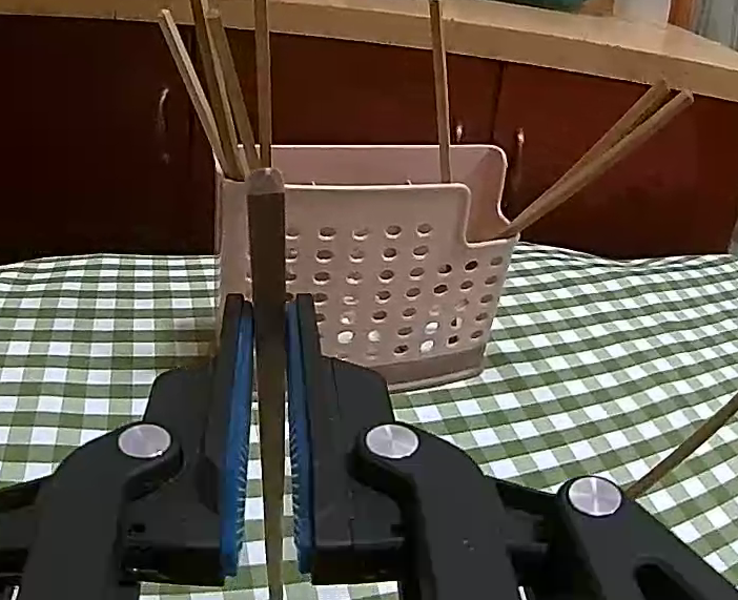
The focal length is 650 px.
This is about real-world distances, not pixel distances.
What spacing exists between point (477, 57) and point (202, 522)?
2.273ft

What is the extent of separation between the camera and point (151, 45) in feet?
2.32

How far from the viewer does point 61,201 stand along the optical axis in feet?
2.73

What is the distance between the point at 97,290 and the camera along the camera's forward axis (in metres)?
0.47

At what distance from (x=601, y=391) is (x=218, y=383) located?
39.8 centimetres

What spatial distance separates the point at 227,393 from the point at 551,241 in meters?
0.75

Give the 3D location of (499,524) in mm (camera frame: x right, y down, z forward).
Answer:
(16, 27, 74)

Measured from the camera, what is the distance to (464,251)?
1.244 feet

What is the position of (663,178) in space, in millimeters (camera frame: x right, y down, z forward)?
(372, -133, 743)

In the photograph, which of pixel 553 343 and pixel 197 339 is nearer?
pixel 197 339

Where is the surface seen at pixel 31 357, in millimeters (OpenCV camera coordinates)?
(-218, 47, 386)

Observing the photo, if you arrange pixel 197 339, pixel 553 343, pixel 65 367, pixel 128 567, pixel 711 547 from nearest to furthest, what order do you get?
1. pixel 128 567
2. pixel 711 547
3. pixel 65 367
4. pixel 197 339
5. pixel 553 343

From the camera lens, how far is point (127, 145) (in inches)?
30.64

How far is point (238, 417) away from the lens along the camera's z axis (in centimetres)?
9.2

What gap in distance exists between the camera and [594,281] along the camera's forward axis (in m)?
0.57

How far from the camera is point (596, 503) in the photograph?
7.6cm

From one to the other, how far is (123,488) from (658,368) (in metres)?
0.47

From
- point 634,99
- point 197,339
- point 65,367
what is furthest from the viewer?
point 634,99

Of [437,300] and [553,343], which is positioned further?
[553,343]

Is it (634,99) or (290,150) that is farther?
(634,99)

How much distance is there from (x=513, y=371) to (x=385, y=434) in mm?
381

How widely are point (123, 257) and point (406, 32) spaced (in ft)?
1.27

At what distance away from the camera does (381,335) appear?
39.3cm
